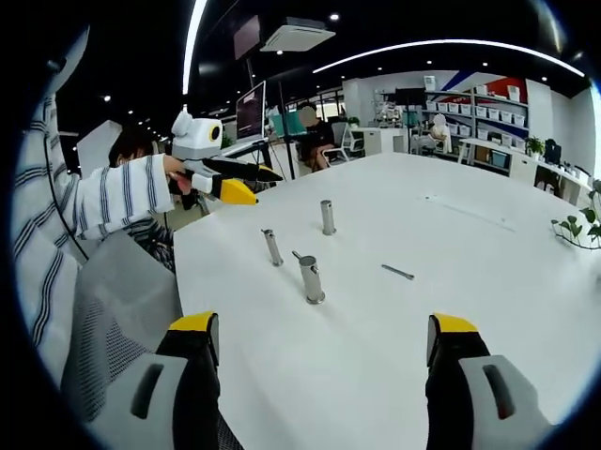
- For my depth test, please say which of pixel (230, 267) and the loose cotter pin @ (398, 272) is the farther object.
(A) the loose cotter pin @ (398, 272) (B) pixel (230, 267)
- B
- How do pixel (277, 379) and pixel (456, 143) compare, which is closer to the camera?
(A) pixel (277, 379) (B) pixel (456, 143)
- A
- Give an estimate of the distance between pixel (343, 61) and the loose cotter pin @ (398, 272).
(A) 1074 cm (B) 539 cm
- B
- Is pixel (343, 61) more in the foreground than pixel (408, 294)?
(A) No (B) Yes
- A
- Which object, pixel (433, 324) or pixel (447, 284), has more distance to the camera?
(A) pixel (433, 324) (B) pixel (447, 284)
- B
